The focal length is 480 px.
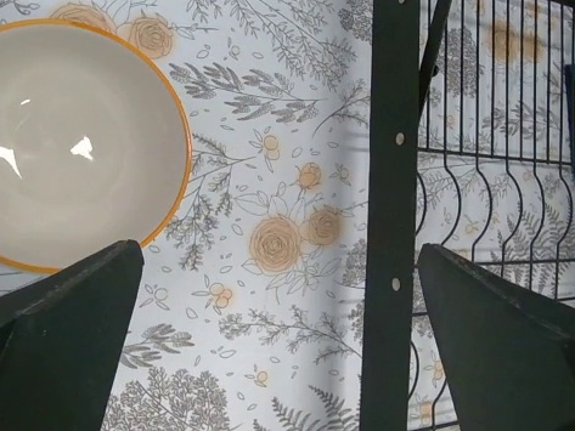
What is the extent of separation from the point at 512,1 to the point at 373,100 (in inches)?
8.14

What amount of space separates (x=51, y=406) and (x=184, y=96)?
240 mm

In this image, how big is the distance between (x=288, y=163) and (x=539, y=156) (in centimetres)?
26.7

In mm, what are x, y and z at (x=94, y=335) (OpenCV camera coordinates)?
(-47, 29, 116)

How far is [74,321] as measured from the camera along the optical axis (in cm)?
10.6

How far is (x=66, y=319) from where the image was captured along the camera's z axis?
0.101m

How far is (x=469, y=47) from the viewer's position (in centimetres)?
41.0

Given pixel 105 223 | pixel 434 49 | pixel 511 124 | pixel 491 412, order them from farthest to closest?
pixel 511 124 > pixel 434 49 > pixel 105 223 > pixel 491 412

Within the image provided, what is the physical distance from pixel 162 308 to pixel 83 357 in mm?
199

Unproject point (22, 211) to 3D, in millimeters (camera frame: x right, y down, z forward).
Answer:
(-136, -2, 242)

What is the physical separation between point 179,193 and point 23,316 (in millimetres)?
144

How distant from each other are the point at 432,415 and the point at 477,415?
32.1 centimetres

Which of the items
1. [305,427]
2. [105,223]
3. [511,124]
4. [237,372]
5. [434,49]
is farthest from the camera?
[511,124]

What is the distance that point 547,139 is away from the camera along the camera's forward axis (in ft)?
1.502

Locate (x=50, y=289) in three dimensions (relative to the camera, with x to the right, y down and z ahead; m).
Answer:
(-0.051, 0.016, 0.102)

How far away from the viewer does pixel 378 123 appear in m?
0.333

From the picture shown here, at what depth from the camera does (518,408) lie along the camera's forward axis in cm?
9.0

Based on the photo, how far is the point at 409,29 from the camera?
0.313 m

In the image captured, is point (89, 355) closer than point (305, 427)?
Yes

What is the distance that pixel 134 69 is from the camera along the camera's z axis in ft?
0.738

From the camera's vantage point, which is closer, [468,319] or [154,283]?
[468,319]

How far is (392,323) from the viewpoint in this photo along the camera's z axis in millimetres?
313
